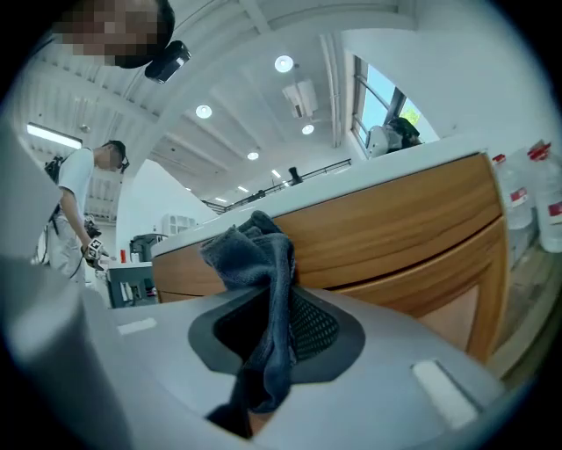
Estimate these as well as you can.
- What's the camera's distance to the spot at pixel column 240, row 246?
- 4.5 inches from the camera.
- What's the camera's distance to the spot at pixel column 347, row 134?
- 202.7 inches from the camera.
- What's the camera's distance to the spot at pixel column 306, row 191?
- 4.8 inches from the camera.
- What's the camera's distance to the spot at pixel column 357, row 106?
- 139.8 inches from the camera.
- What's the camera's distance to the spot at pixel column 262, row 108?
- 186.4 inches from the camera.
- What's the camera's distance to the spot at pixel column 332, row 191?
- 4.4 inches from the camera.
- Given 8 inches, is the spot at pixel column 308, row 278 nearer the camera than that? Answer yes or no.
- yes
